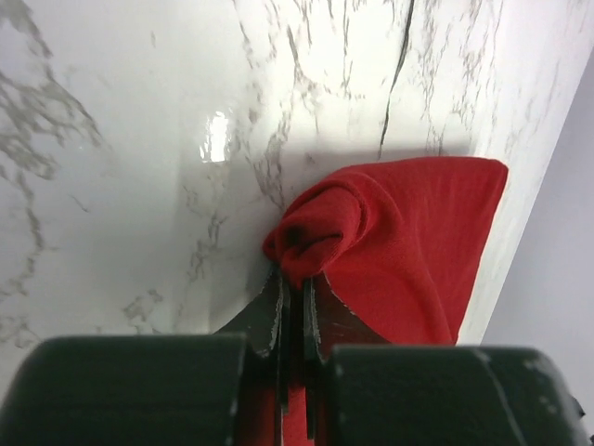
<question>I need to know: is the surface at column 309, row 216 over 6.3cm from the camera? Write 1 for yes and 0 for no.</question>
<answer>1</answer>
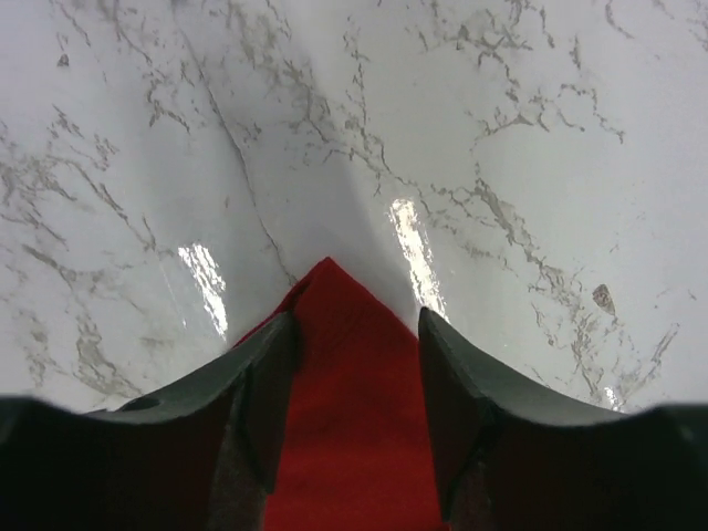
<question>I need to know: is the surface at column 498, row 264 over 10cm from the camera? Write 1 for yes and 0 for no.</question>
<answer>1</answer>
